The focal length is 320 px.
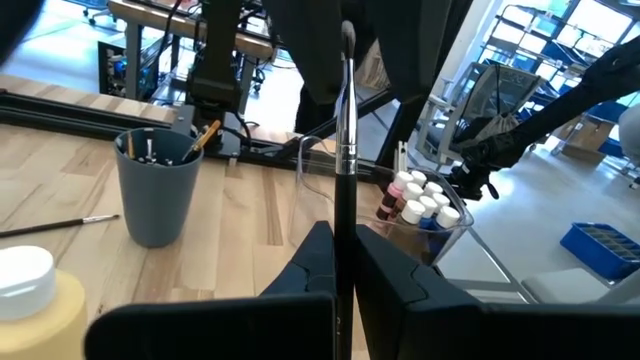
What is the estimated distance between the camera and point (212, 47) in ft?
1.528

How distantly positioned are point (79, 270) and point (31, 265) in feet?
0.715

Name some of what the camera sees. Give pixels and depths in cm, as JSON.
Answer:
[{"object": "loose brush", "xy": [60, 227], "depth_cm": 36.5}]

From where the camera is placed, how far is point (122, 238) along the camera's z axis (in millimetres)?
378

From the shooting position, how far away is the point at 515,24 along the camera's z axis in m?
4.025

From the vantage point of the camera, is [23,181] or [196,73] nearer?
[23,181]

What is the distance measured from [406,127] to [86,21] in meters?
4.521

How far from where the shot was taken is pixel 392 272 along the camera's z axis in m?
0.070

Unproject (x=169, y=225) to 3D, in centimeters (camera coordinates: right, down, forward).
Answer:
(-17.5, 4.9, 36.9)

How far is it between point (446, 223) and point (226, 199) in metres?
0.327

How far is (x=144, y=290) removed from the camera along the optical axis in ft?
1.090

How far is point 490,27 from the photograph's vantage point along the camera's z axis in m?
4.014

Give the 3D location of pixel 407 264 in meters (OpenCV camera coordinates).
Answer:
(0.019, 0.019, 0.074)

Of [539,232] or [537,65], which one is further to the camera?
[537,65]

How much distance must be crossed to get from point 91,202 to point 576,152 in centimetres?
647.4

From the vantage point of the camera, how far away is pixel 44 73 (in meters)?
2.354

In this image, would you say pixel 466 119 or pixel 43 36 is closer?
pixel 466 119

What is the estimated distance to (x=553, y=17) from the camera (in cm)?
403.9
